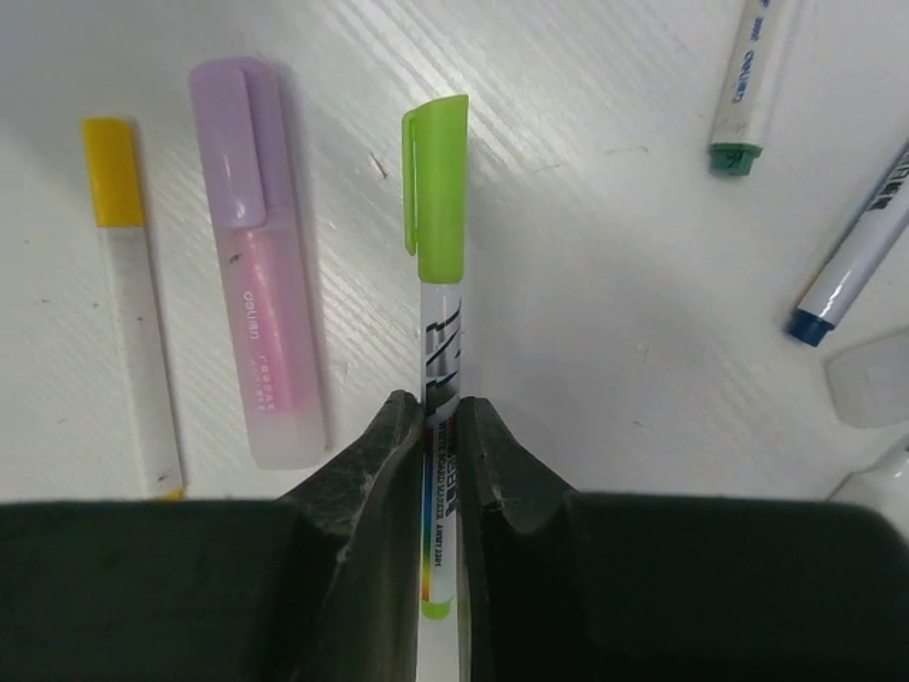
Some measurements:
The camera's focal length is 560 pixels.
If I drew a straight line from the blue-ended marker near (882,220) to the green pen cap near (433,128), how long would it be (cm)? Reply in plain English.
The segment joining the blue-ended marker near (882,220) and the green pen cap near (433,128) has a length of 12.0 centimeters.
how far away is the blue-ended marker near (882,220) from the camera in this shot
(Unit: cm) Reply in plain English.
Relative to the camera, the blue-ended marker near (882,220) sits at a depth of 14.5 centimeters.
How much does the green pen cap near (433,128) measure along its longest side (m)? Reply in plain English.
Based on the photo, the length of the green pen cap near (433,128) is estimated at 0.040 meters.
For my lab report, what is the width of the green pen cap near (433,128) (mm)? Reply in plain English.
The width across the green pen cap near (433,128) works out to 15 millimeters.
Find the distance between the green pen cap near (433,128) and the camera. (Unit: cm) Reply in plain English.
The green pen cap near (433,128) is at a depth of 12.1 centimeters.
